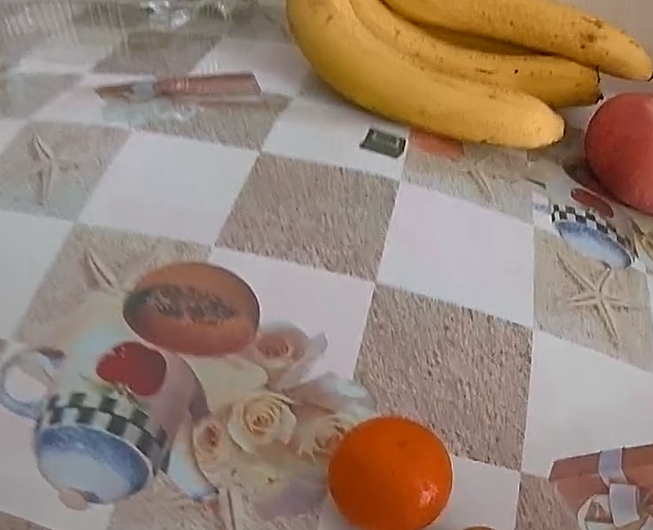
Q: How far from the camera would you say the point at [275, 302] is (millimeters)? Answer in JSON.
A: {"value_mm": 203}
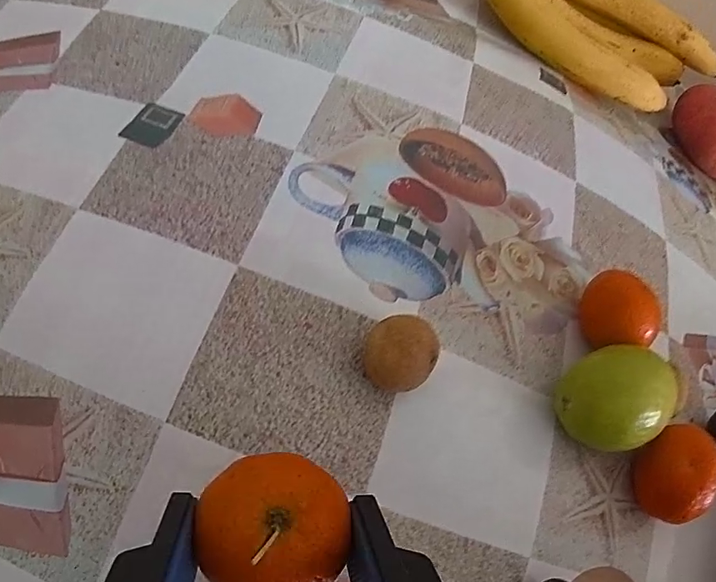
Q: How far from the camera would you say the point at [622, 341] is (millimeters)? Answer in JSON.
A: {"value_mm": 184}
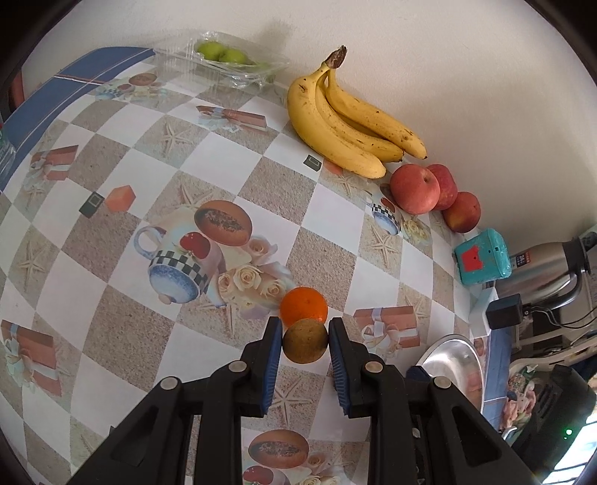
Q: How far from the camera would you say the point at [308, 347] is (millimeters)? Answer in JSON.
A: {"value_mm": 112}
